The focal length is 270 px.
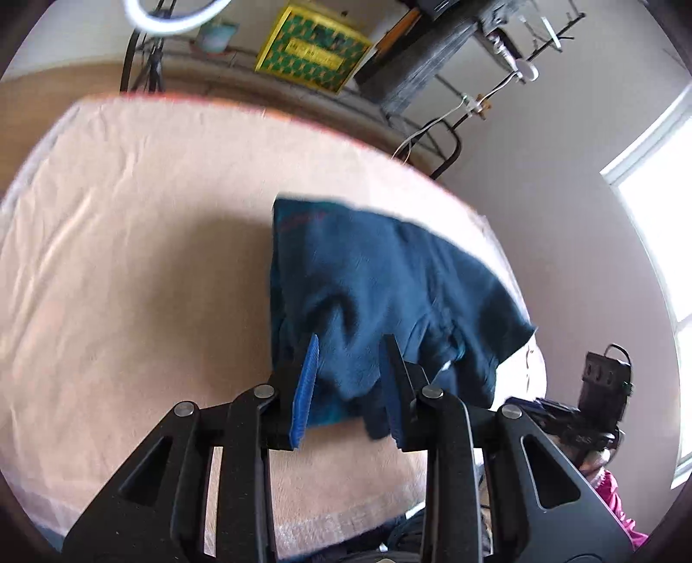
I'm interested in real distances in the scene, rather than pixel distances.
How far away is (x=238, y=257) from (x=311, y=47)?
0.80 meters

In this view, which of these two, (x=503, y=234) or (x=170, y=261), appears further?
(x=503, y=234)

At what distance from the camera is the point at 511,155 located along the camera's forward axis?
120.7cm

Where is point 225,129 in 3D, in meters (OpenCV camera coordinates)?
(-0.190, -0.226, 0.344)

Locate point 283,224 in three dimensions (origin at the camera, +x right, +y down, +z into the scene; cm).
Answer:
(-5.4, -4.1, 22.1)

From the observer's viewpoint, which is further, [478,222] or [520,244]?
[520,244]

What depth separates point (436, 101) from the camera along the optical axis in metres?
1.24

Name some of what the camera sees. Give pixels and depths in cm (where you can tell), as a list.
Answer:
- bed (129,259): 19.6 cm
- blue fleece (381,294)

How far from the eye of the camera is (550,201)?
103.2 centimetres

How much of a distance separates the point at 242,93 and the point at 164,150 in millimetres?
881

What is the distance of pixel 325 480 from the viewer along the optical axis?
18.9 cm

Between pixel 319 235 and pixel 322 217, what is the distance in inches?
0.83

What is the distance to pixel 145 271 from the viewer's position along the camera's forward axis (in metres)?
0.20

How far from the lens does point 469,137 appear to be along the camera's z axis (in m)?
1.44

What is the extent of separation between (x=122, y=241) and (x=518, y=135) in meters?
1.72

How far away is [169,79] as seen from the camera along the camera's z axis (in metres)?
0.69

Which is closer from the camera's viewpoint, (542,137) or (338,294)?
(338,294)

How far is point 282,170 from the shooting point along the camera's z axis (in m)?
0.36
